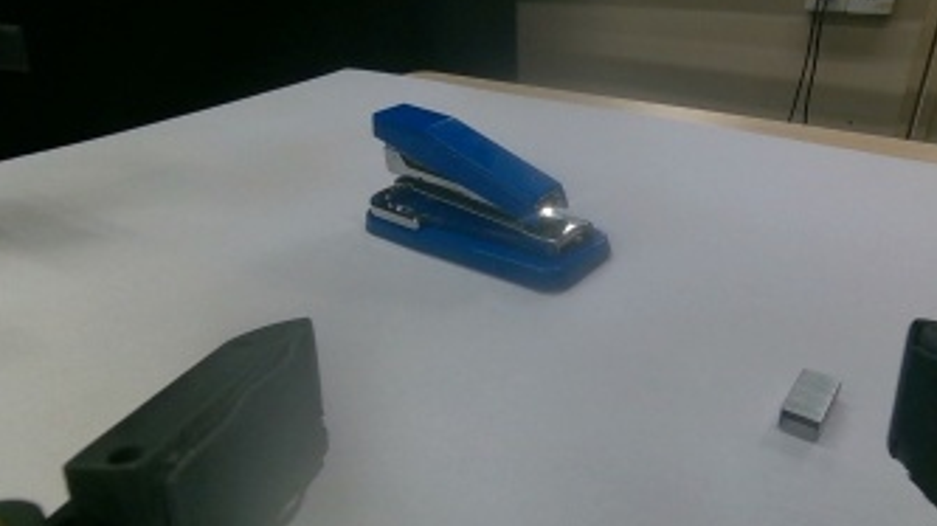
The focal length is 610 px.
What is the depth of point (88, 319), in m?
0.277
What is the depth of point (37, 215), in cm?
38.3
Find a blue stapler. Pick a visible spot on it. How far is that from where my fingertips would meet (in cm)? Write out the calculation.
Where the fingertips would meet: pixel (596, 336), depth ≈ 11.2 cm
Blue stapler: pixel (471, 209), depth ≈ 29.7 cm
Forward = object depth - fingertip depth = 29.7 - 11.2 = 18.5 cm
Right of the fingertips ≈ -4.6 cm
Down from the fingertips ≈ -5.0 cm
Straight-line distance = √(forward² + right² + down²) = √(18.5² + (-4.6)² + (-5.0)²) = 19.7 cm
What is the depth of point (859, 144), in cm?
46.1
